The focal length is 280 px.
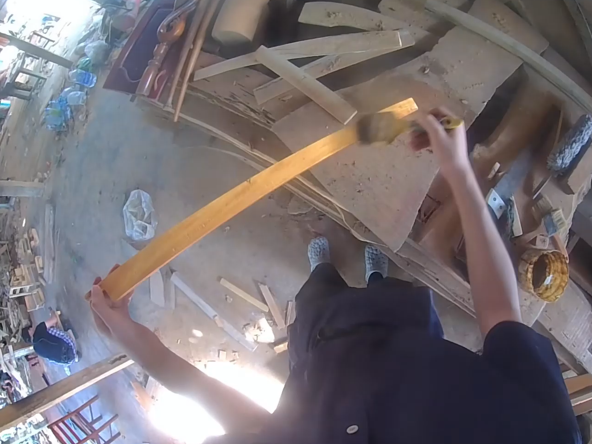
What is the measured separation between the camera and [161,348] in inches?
13.94

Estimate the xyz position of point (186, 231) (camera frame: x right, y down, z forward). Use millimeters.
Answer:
(-161, 12, 396)

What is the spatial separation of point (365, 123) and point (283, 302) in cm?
127.0

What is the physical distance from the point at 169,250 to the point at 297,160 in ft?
0.828

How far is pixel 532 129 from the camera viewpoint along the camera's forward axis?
0.525 metres

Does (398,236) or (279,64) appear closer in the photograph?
(398,236)

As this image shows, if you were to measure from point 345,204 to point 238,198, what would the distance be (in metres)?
0.345

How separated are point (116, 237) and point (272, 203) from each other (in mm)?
1401

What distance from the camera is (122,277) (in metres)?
0.345

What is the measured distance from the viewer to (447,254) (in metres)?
0.602

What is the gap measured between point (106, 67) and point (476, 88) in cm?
318.7

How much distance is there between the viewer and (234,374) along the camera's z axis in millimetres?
1687

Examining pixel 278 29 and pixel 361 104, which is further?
pixel 278 29

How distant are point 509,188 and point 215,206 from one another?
65.7 cm

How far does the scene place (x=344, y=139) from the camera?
0.529 metres

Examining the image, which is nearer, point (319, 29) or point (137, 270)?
point (137, 270)

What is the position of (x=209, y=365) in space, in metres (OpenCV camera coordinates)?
(-0.614, 0.982, 1.724)

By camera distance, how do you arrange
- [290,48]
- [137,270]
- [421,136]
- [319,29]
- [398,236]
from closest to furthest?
[137,270], [421,136], [398,236], [290,48], [319,29]

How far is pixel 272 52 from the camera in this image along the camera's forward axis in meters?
0.769

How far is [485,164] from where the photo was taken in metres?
0.579

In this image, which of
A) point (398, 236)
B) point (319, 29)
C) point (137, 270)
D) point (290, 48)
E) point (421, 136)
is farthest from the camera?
point (319, 29)

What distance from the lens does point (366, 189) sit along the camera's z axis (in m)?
0.680

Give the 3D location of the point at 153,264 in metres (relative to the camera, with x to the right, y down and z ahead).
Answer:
(-0.205, 0.057, 0.368)
